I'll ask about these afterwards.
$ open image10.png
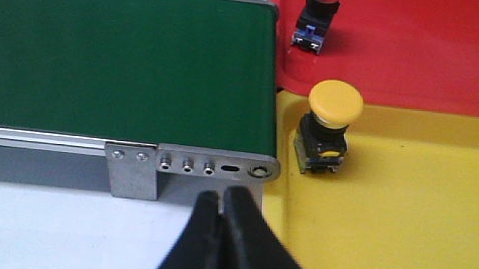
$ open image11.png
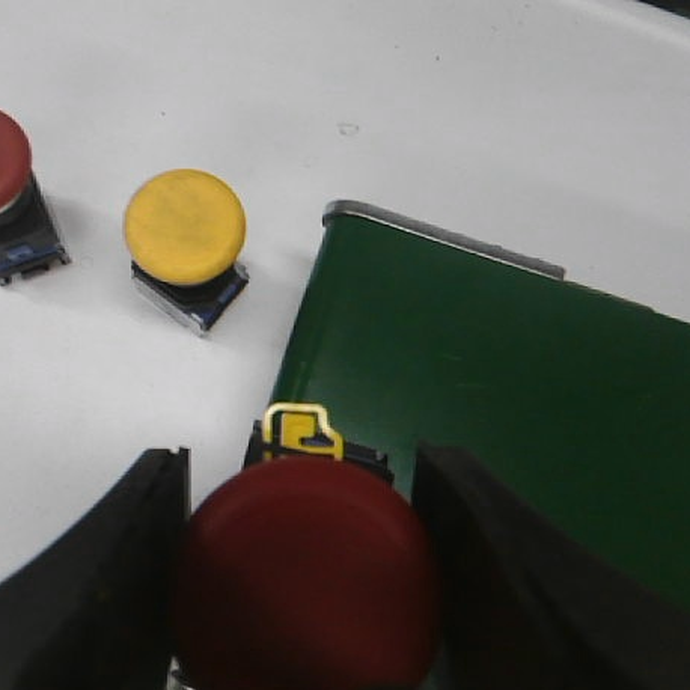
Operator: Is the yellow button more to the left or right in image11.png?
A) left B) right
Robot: A)
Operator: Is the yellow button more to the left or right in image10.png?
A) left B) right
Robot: B)
